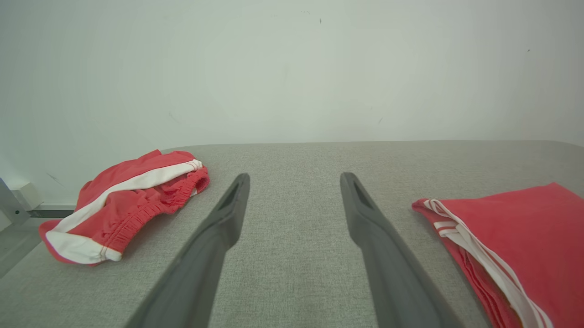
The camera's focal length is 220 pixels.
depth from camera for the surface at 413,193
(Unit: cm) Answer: Depth: 29.4 cm.
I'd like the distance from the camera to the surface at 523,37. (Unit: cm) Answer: The depth is 52.9 cm.
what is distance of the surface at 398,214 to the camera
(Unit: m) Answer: 0.262 m or so.
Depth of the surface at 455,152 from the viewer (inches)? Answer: 16.4 in or so.
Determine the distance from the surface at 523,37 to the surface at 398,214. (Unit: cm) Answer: Roughly 67.9 cm in a straight line.
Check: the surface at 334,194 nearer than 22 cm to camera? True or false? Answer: false
